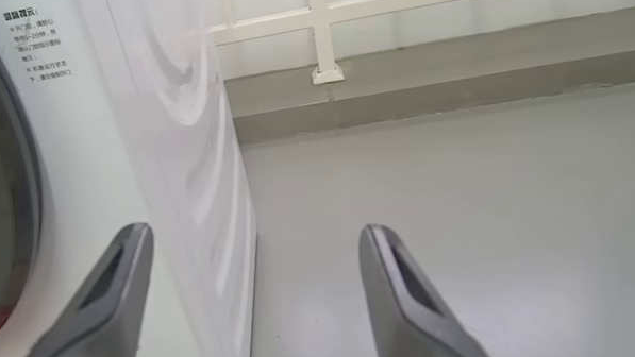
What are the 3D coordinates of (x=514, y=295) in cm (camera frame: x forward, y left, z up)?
(72.0, -24.6, -14.8)

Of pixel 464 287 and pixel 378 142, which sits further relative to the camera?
pixel 378 142

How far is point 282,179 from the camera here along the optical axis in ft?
3.361

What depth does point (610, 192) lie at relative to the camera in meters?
0.863

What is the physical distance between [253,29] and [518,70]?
1.806 ft

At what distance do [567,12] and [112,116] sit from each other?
48.83 inches

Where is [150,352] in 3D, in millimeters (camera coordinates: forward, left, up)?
(455, 148, -154)

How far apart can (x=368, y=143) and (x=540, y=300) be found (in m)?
0.472

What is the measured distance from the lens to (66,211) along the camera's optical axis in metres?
0.368

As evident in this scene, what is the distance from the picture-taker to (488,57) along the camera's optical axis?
1.187m

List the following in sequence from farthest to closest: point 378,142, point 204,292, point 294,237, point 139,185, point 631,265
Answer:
point 378,142, point 294,237, point 631,265, point 204,292, point 139,185

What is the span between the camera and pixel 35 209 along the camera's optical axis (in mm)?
345

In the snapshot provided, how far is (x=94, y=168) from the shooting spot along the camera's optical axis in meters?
0.351

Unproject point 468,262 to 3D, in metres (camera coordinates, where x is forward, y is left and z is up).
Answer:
(0.780, -0.206, -0.117)

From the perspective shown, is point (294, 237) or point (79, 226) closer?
point (79, 226)

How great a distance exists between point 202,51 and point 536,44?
847 millimetres

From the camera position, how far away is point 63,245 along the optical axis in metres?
0.386

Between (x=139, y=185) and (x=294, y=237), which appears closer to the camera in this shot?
(x=139, y=185)

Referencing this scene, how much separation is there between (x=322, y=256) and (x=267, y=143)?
0.395 m

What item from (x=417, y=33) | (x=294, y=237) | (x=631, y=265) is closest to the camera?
(x=631, y=265)

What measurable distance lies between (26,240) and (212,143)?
0.915 ft

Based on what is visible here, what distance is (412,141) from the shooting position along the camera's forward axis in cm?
106.8

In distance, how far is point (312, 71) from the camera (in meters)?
1.237
